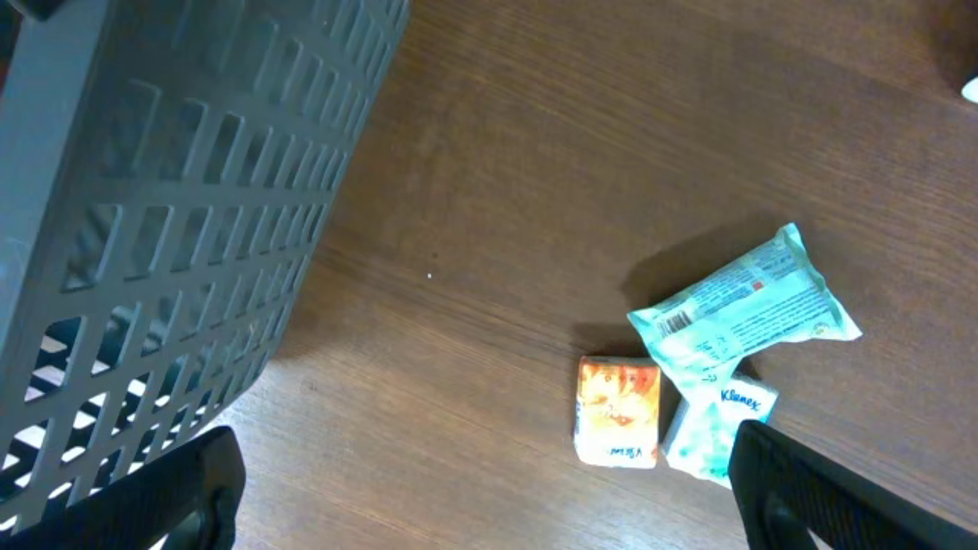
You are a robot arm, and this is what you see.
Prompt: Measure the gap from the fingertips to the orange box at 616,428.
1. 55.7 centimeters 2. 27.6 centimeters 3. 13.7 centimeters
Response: 2

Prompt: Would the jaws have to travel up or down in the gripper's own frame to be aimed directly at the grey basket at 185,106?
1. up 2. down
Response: 1

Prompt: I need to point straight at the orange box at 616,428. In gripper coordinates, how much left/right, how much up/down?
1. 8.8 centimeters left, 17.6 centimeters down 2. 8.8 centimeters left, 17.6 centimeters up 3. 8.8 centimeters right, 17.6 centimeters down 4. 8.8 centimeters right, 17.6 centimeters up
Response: 3

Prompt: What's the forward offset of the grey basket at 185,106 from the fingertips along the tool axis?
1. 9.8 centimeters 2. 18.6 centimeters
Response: 1

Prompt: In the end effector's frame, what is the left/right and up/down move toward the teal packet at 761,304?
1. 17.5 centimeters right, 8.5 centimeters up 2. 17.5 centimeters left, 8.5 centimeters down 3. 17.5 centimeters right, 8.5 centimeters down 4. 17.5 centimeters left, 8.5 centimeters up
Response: 3

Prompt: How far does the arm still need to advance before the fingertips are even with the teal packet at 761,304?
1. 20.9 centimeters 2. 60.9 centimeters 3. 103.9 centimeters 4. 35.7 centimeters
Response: 1

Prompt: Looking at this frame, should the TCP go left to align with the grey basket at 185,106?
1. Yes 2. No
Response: 1

